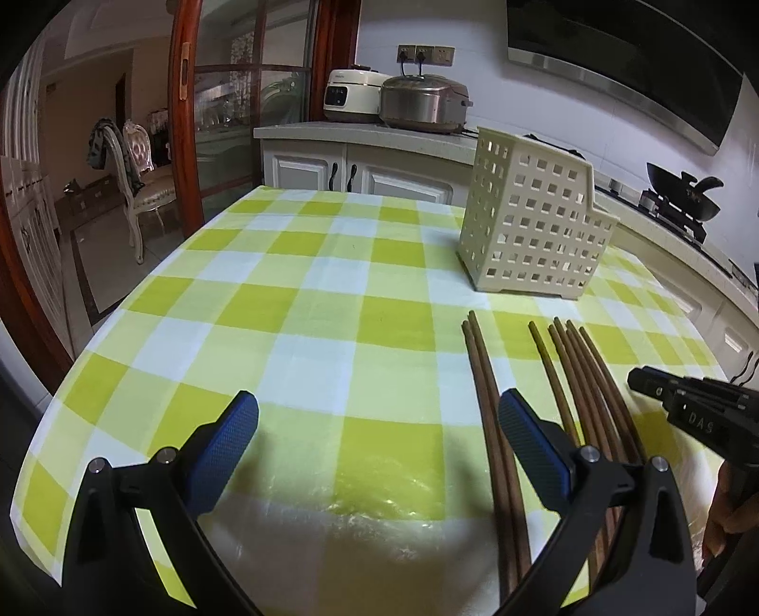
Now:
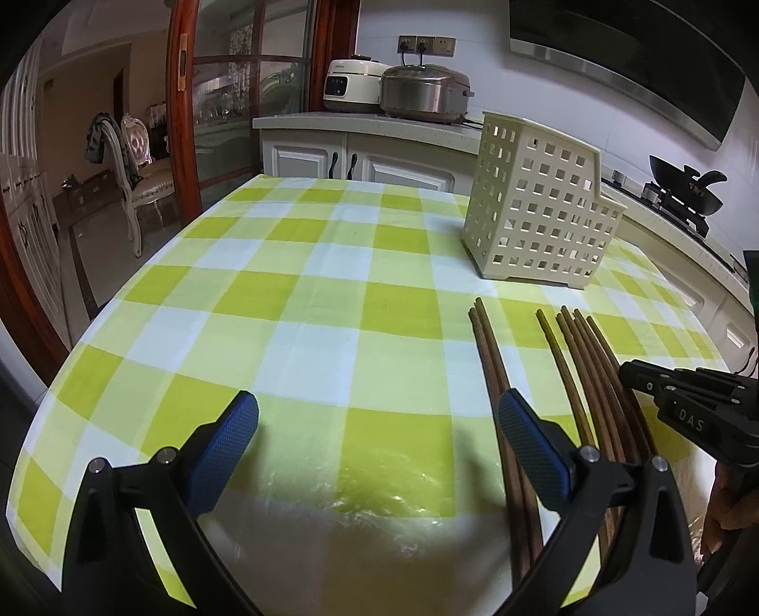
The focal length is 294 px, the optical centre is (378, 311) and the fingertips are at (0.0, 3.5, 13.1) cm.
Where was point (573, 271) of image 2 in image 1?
[566, 283]
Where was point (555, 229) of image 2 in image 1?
[547, 241]
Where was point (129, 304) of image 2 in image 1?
[133, 314]
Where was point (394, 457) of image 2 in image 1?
[388, 463]
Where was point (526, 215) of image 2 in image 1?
[519, 229]
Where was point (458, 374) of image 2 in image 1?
[451, 385]
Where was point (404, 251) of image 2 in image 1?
[401, 265]
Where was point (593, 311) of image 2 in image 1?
[586, 321]
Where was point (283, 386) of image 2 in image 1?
[284, 395]
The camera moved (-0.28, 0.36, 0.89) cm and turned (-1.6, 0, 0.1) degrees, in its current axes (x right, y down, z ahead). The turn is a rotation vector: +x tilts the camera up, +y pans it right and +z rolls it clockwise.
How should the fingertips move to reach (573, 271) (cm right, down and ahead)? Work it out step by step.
Match in image 1: (566, 283)
Lens distortion: too large to triangulate
Depth by eye ≈ 25.4 cm
Right of the camera ≈ 20.3 cm
Down from the camera ≈ -4.2 cm
Offset = (right, down, depth) - fingertips = (20.3, -4.2, 25.4) - (0.0, 3.5, 13.1) = (20.3, -7.7, 12.3) cm
Between the fingers? no
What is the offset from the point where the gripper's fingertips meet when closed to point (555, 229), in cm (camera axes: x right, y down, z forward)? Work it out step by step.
Match in image 1: (547, 241)
Lens distortion: too large to triangulate
Depth by eye ≈ 22.4 cm
Right of the camera ≈ 16.1 cm
Down from the camera ≈ -7.5 cm
Offset = (right, down, depth) - fingertips = (16.1, -7.5, 22.4) - (0.0, 3.5, 13.1) = (16.1, -11.0, 9.3) cm
Between the fingers? no
